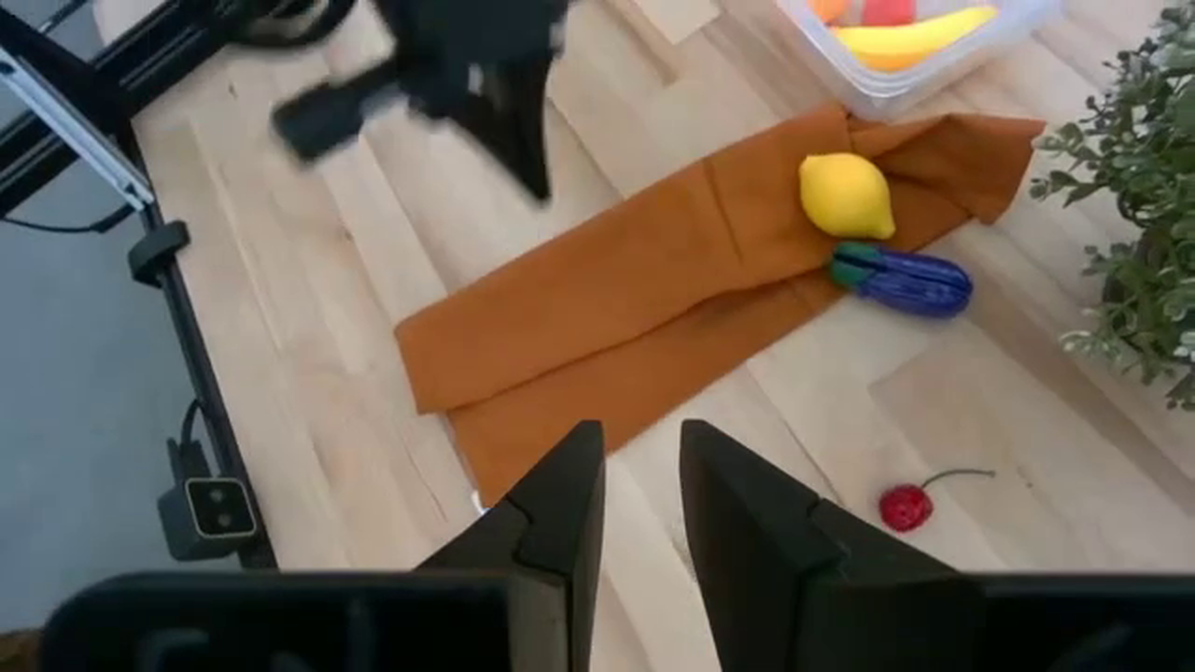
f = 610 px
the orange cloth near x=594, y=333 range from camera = 0.38 m
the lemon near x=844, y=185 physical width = 0.05 m
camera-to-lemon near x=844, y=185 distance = 0.33 m
